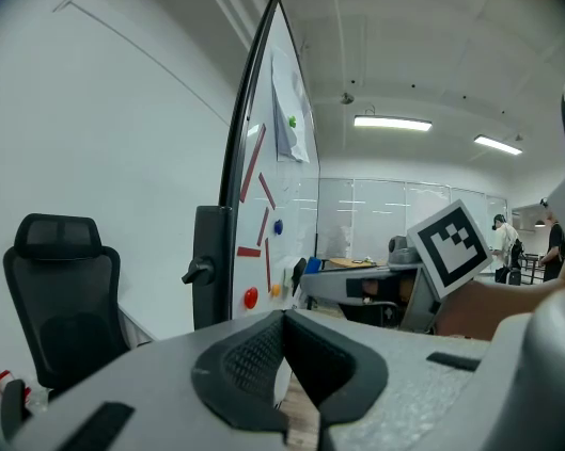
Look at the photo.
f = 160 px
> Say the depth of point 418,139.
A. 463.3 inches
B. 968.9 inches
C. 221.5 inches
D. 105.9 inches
D
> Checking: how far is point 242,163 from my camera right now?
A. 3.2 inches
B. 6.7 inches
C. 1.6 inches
B
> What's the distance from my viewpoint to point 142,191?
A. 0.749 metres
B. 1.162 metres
A
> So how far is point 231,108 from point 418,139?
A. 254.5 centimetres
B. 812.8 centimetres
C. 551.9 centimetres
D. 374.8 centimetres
D
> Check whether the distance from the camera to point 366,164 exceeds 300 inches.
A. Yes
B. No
B
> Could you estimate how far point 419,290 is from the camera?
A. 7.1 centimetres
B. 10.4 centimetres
B
